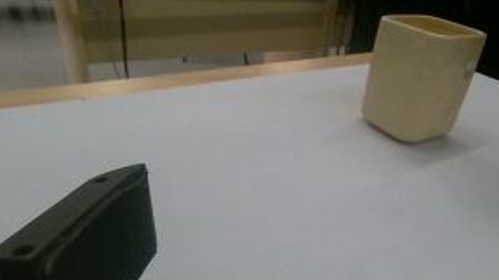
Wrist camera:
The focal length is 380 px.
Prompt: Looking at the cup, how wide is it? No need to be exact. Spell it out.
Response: four inches

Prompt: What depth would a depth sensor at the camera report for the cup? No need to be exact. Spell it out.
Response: thirteen inches

